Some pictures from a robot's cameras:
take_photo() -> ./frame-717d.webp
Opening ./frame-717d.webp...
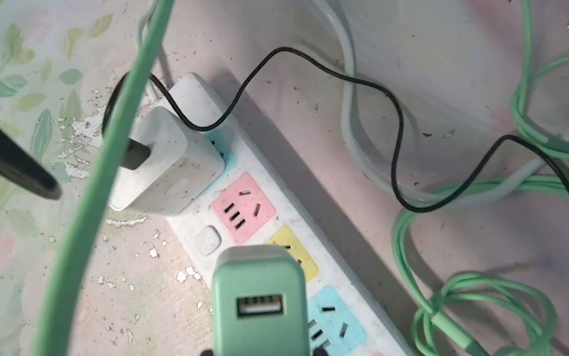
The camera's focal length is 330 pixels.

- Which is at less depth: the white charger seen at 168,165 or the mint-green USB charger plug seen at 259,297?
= mint-green USB charger plug
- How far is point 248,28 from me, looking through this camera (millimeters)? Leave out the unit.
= 267
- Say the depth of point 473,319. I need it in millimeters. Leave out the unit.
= 209
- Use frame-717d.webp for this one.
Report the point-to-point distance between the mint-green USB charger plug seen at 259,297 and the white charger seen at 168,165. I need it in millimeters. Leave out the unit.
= 104
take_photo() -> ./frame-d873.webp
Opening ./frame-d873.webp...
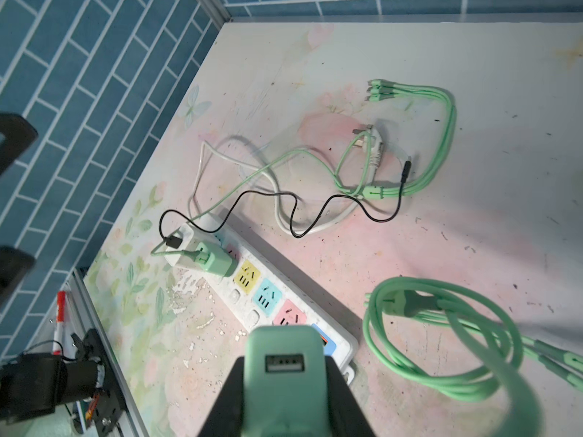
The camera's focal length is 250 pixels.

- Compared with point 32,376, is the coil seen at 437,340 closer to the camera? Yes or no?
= Yes
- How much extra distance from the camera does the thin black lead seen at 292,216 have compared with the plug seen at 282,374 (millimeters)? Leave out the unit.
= 293
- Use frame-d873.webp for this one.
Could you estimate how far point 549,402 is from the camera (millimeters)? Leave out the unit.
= 200
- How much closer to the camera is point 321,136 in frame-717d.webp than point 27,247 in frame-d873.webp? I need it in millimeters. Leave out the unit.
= 299
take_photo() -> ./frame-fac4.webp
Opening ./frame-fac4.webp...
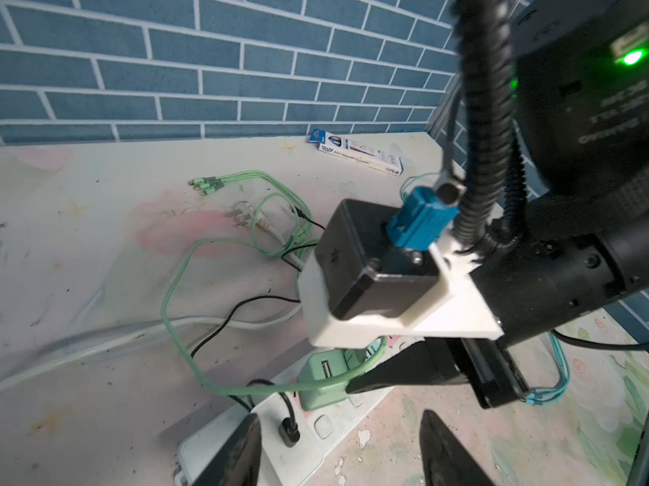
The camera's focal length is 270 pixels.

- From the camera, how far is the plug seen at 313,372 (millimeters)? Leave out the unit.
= 179
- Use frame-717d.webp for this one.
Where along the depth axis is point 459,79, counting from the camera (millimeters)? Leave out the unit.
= 228
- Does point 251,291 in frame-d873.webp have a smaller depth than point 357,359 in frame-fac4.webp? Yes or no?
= No
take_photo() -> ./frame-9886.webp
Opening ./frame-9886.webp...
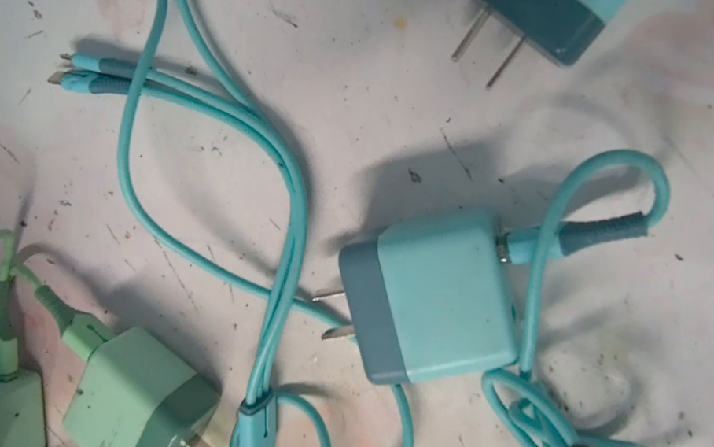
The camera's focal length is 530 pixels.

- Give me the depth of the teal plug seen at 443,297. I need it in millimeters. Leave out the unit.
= 150
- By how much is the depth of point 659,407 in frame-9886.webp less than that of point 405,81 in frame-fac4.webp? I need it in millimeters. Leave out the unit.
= 503
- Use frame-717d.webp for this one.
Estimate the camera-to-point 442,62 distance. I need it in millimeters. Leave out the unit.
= 232
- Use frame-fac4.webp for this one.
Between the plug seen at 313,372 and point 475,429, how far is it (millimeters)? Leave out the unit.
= 255
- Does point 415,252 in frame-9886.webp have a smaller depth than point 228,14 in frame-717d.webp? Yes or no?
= Yes
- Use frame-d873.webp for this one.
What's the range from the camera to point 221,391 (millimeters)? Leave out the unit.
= 73
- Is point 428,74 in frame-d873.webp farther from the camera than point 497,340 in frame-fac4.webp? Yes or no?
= Yes
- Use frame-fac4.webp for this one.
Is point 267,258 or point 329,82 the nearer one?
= point 267,258
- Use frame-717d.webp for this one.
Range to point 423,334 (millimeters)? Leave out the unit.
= 213
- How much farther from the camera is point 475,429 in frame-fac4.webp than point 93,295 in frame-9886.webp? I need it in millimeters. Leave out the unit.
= 70
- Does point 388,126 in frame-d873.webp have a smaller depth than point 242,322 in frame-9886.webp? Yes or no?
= No
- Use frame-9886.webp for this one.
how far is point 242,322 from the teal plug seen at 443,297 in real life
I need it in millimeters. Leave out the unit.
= 89
